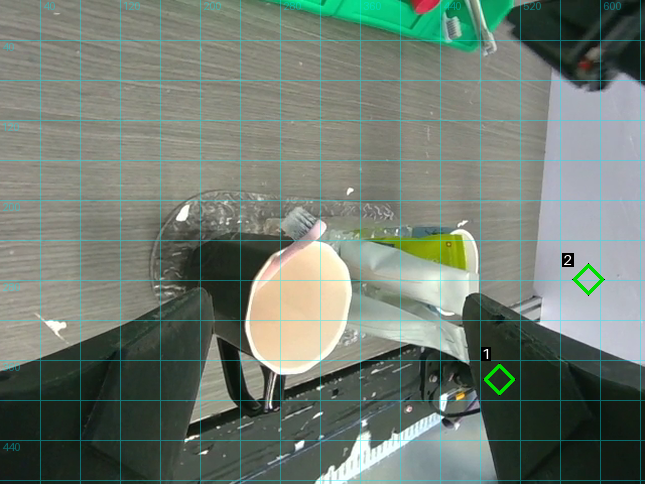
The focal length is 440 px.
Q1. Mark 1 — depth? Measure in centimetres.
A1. Its depth is about 11.1 cm.

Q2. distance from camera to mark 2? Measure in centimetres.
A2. Looks like 77.0 cm.

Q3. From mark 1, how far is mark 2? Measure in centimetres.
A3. roughly 79.4 cm

